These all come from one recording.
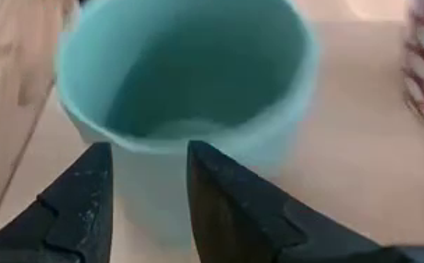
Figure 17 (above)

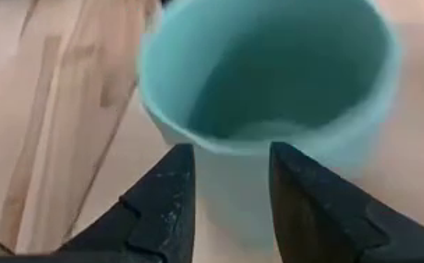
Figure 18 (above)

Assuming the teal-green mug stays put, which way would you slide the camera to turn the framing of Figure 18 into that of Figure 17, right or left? right
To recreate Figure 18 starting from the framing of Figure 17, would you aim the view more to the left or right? left
